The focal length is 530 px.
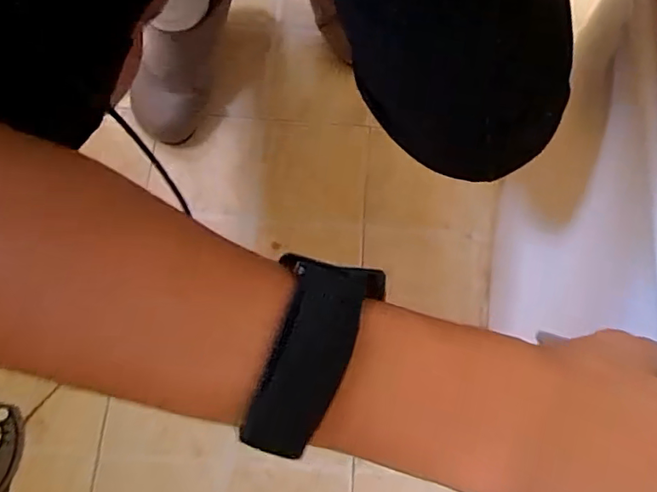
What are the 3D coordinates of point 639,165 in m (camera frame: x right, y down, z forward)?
(0.196, -0.052, 0.327)

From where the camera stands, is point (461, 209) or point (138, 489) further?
point (461, 209)

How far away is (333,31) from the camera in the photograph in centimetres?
77.6

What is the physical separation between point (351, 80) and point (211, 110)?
0.211 m

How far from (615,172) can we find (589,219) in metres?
0.052

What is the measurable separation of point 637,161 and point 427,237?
1.350 feet

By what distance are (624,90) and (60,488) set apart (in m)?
0.710

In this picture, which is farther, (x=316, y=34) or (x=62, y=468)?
(x=316, y=34)

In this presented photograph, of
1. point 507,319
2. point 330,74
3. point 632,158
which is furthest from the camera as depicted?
point 330,74

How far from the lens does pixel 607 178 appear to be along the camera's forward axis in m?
0.376

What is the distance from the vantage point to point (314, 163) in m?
0.746

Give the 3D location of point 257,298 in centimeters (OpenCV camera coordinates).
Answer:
(-2.3, 1.7, 17.5)

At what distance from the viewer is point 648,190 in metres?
0.318

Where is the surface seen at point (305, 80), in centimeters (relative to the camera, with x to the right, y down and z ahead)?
(-3.5, -24.9, 78.1)

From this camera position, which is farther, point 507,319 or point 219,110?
point 219,110

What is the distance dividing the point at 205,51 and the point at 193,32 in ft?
0.101

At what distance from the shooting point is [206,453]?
676 millimetres

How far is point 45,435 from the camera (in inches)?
26.15

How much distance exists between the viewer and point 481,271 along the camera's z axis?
72.1cm

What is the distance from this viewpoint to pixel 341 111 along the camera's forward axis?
0.769 meters

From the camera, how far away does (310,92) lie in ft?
2.542

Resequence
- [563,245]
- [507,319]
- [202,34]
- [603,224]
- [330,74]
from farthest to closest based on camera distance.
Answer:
[330,74] → [202,34] → [507,319] → [563,245] → [603,224]
